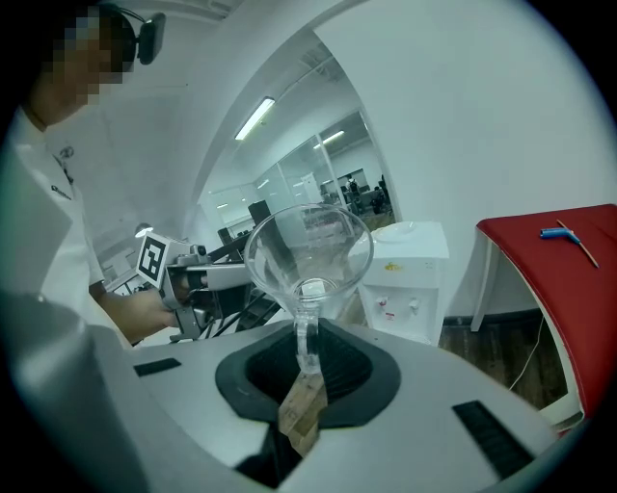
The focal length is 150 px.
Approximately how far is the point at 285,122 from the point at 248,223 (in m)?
2.783

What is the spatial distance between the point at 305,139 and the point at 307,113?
0.514m

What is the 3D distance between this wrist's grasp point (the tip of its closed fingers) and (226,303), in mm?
170

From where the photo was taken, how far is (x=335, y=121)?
6.810 feet

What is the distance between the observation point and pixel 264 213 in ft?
4.674

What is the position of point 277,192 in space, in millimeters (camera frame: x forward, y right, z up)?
(3634, -865, 1462)

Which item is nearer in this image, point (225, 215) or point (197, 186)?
point (197, 186)

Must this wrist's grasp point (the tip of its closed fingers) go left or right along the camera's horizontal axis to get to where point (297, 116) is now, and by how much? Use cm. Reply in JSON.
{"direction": "left", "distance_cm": 24.2}

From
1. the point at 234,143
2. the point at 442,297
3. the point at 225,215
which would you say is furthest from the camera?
the point at 225,215

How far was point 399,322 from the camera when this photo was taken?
19.18 inches

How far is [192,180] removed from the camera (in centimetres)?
187.9

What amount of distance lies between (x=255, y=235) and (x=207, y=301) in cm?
16.8

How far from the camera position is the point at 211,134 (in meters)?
1.134

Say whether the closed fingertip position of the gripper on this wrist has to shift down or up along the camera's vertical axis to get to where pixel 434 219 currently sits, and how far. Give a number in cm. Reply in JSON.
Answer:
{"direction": "up", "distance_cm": 19.3}

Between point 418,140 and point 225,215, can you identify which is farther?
point 225,215

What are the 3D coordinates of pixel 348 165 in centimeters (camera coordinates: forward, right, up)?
(453.1, 132.7, 284.7)

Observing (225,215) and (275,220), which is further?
(225,215)

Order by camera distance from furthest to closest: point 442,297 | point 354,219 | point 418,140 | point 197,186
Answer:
point 197,186 → point 418,140 → point 442,297 → point 354,219

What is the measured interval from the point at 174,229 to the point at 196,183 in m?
3.563

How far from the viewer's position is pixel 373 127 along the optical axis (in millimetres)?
555

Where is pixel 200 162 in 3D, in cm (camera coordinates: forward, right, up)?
(150.6, -147.5, 114.6)

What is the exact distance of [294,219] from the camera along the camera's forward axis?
0.404 feet

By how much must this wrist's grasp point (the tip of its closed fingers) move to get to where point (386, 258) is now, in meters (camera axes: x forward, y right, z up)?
(0.277, 0.223, 0.021)

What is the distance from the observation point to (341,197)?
2769mm

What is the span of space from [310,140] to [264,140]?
47.72 inches

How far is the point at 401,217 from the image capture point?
0.683 meters

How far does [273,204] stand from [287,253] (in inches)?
161.51
